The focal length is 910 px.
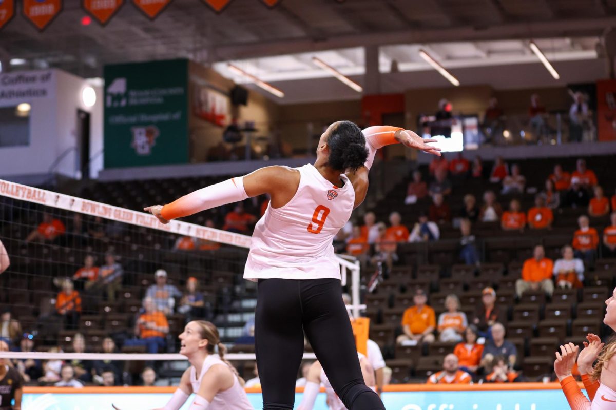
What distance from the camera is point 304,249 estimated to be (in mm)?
3803

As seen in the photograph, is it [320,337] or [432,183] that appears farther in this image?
[432,183]

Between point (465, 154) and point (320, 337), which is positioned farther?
point (465, 154)

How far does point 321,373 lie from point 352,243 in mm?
9329

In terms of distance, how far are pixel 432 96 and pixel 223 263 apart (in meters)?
13.7

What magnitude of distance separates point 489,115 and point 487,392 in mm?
14154

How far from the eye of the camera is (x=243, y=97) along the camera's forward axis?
26609mm

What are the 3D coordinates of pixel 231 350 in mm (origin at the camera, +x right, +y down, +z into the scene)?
(-1005, 1912, 11852)

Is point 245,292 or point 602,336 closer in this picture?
point 602,336

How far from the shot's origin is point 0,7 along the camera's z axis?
1581 centimetres

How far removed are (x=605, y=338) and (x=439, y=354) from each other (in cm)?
210

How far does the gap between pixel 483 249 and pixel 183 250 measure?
4826 mm

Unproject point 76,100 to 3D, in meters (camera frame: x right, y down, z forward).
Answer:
(-6.49, -2.94, 25.34)

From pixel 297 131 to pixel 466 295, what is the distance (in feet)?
32.2

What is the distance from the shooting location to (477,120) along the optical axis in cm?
2070

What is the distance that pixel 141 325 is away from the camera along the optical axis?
40.8 ft

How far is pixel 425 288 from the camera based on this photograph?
13.6 m

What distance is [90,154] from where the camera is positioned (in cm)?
2644

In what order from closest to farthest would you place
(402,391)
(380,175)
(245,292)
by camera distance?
(402,391) → (245,292) → (380,175)

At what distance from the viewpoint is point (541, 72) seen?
2719 cm

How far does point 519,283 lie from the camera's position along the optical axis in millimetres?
13086

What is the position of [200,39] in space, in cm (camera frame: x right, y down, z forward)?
(-298, -460, 2505)

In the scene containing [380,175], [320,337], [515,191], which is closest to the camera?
[320,337]
